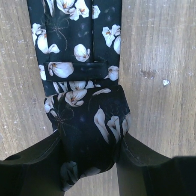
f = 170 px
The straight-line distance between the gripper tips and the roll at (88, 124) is 2.1 in.
